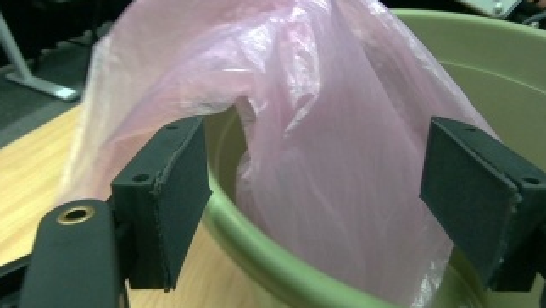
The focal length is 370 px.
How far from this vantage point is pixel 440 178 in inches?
3.87

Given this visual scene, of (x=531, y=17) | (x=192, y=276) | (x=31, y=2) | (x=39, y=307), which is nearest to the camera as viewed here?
(x=39, y=307)

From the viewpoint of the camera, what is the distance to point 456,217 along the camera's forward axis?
9.1 cm

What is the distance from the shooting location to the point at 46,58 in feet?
7.130

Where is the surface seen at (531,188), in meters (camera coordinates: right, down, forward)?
(0.050, 0.007, 0.069)

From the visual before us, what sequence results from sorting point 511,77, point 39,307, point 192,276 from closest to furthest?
point 39,307, point 511,77, point 192,276

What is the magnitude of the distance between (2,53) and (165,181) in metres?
2.469

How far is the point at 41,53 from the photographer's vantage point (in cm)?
215.5

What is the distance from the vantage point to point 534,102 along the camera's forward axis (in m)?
0.209

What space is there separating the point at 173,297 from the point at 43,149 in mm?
283

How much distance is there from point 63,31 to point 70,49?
0.364 ft

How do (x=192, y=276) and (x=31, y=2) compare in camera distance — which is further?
(x=31, y=2)

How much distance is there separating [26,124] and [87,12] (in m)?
0.958

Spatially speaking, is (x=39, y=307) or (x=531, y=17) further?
(x=531, y=17)

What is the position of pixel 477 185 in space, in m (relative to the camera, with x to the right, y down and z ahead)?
(0.046, 0.007, 0.082)

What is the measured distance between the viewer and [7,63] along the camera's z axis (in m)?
2.049

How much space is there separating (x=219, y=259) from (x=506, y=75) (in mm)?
262

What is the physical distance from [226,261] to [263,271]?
24.4 cm

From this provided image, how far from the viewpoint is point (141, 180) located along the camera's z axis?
0.251 feet

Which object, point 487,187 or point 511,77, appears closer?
point 487,187

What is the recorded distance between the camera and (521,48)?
0.681 feet

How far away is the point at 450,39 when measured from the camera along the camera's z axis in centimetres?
22.9

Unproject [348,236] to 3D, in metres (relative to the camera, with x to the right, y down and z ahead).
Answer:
(0.033, 0.036, 0.162)
